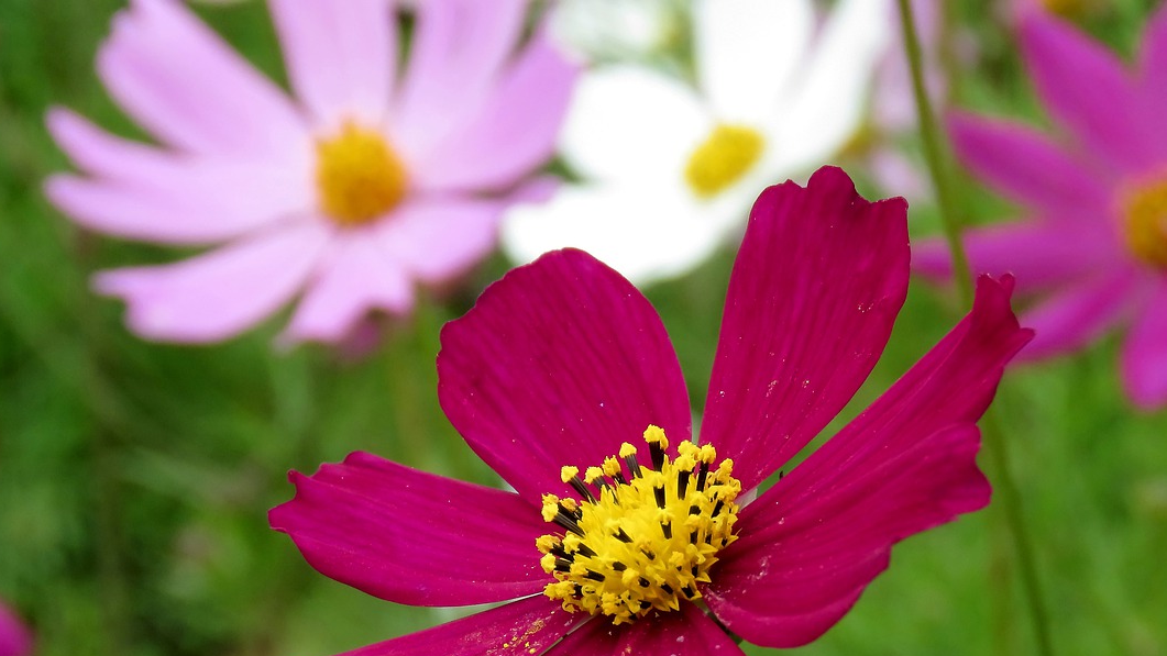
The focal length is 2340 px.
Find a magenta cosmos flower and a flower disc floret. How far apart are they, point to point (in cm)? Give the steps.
Magenta cosmos flower: pixel (623, 535), depth ≈ 18.3 cm
Flower disc floret: pixel (639, 529), depth ≈ 18.1 cm
Offset across the image ≈ 0.1 cm
Depth offset = 18.3 - 18.1 = 0.2 cm
Straight-line distance = sqrt(offset across the image^2 + depth offset^2) = sqrt(0.1^2 + 0.2^2) = 0.2 cm
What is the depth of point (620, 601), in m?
0.18
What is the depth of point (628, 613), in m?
0.18
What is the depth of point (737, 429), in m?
0.18
